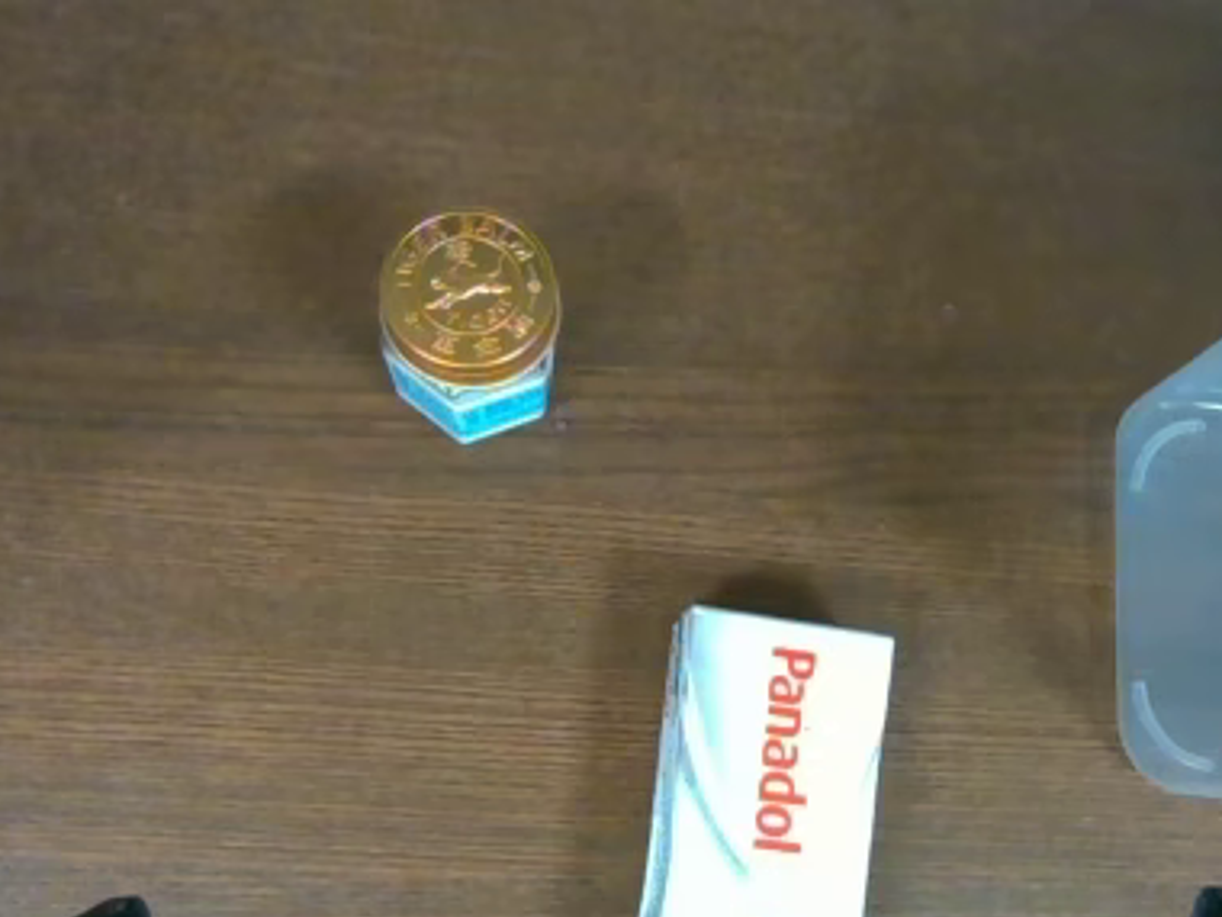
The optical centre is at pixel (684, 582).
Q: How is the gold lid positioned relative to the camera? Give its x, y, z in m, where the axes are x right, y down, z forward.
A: (-0.048, -0.067, 0.231)
